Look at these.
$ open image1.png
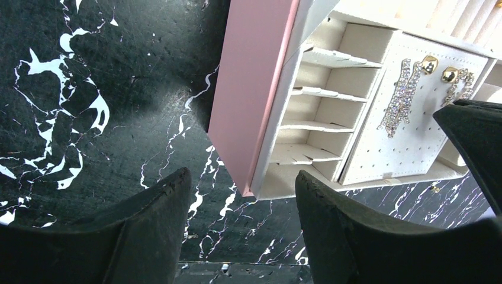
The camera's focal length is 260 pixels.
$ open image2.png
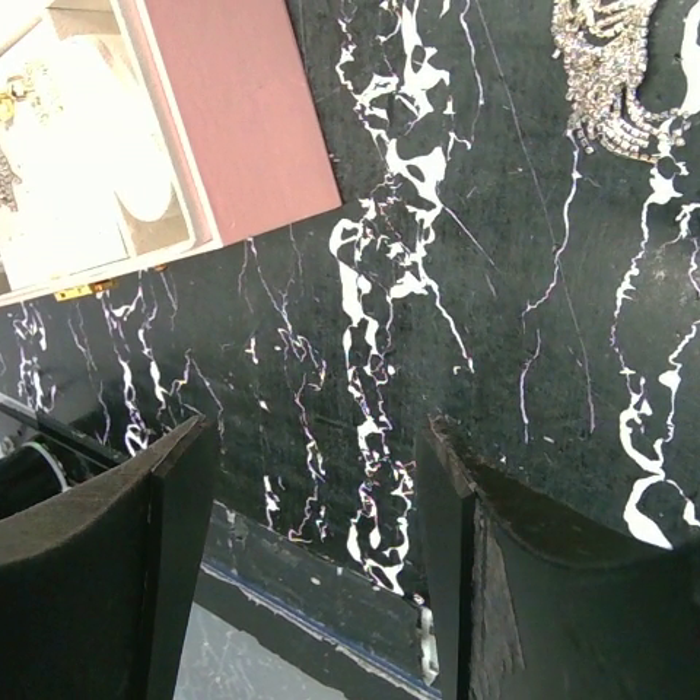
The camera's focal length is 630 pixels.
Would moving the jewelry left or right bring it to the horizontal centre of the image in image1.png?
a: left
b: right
a: left

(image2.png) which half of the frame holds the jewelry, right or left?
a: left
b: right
a: left

